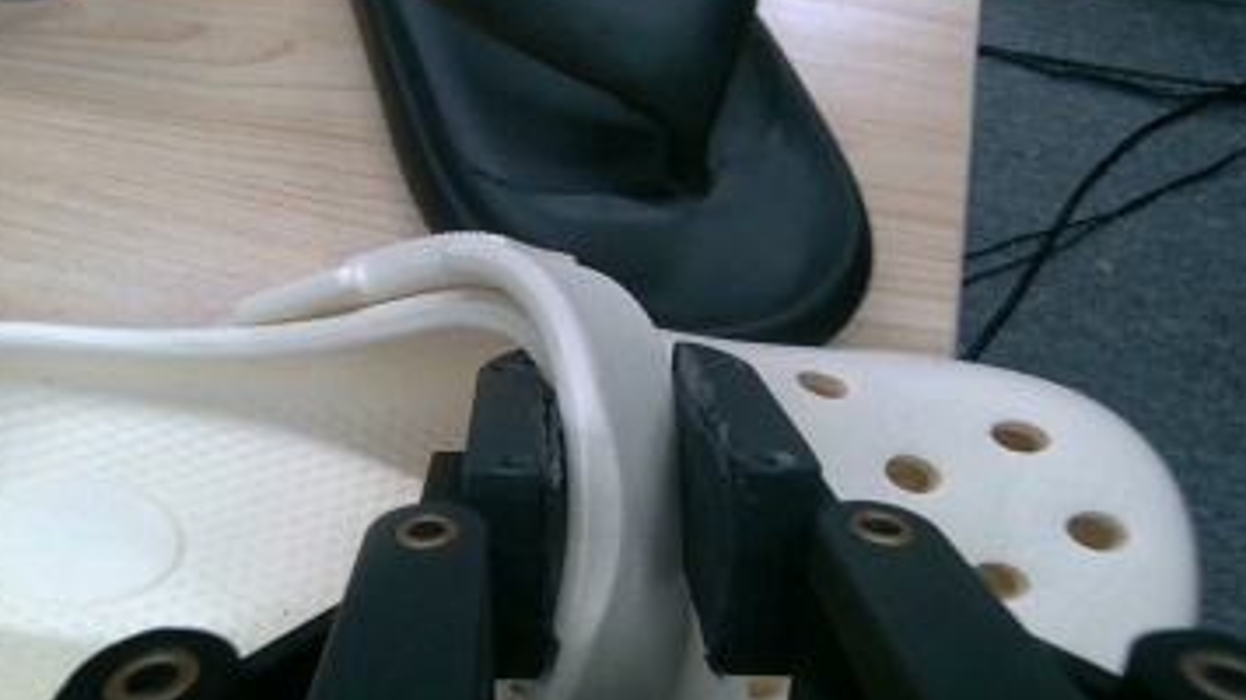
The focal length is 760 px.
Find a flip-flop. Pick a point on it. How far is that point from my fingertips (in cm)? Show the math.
Where the fingertips would meet: at (607, 428), depth: about 11.2 cm
Flip-flop: at (607, 131), depth: about 20.2 cm
Ahead = object depth - fingertip depth = 20.2 - 11.2 = 9.0 cm
Right of the fingertips: about 0.7 cm
Down from the fingertips: about -7.3 cm
Straight-line distance = sqrt(ahead^2 + right^2 + down^2) = sqrt(9.0^2 + 0.7^2 + (-7.3)^2) = 11.6 cm
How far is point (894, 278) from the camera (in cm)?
21.3
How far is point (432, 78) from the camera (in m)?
0.208
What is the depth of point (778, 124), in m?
0.208
